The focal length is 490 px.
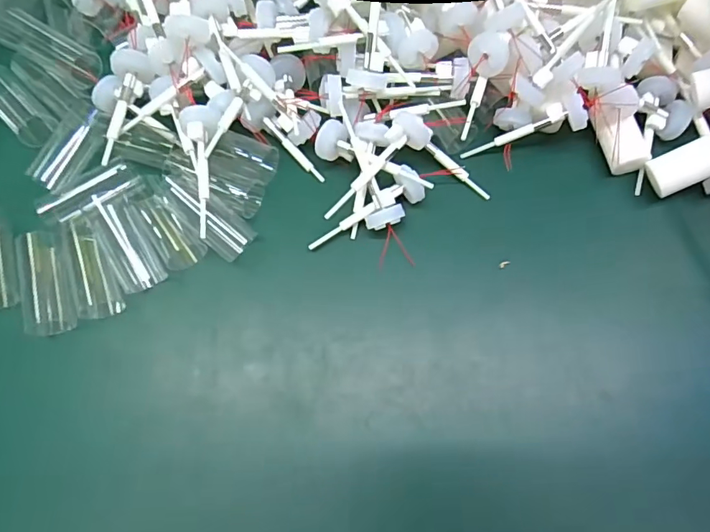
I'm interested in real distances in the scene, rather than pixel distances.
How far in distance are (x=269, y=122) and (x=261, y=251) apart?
73 millimetres

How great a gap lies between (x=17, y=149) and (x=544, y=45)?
0.30m

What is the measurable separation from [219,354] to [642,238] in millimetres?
232

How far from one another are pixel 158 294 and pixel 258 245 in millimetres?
56

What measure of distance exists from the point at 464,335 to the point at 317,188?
114 millimetres

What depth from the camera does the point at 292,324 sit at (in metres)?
0.25

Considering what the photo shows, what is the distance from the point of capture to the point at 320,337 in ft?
0.81

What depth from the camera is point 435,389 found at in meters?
0.24

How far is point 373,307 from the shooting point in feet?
0.82

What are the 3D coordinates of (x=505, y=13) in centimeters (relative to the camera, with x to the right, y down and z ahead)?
(7.5, -12.5, 23.5)

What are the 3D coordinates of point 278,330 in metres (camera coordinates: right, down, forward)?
(-0.038, 0.033, 0.252)

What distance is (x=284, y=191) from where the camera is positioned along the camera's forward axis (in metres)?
0.27

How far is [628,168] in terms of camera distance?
0.25m

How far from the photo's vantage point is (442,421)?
0.23 m

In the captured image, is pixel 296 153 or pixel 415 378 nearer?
pixel 415 378

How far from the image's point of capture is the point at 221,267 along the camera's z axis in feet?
0.86

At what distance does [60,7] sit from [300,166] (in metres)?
0.18

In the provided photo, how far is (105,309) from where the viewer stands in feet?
0.84

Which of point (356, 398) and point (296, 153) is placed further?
point (296, 153)

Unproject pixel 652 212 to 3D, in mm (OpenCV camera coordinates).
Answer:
(163, -29, 254)
